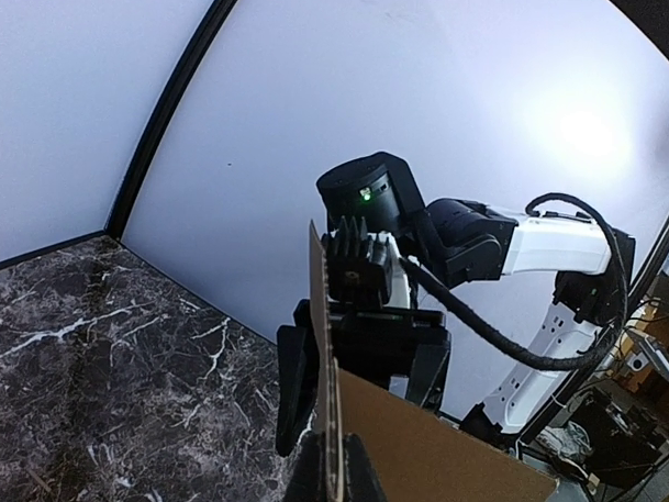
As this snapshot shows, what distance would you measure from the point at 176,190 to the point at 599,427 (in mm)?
3772

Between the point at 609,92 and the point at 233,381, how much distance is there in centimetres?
84.6

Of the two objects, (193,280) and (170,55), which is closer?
(170,55)

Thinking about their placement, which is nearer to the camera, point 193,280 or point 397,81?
point 397,81

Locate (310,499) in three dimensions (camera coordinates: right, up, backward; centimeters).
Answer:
(-0.4, -4.8, -6.2)

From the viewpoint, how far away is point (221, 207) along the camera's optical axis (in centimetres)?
68.6

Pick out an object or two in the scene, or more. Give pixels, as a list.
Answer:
- cardboard (425, 458)

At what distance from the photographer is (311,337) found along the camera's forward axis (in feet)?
0.784

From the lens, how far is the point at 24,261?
1.400 ft

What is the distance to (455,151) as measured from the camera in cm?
62.2

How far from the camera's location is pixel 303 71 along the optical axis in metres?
0.621

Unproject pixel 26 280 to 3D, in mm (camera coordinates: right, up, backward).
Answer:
(-429, -42, -403)

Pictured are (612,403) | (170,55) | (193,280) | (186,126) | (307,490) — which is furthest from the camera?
(612,403)

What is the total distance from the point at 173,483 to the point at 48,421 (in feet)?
0.462

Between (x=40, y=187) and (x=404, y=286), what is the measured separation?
1.749 feet

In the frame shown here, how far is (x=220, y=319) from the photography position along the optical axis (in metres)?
0.627

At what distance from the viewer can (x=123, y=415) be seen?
0.340 m

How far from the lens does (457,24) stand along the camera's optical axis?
57.1cm
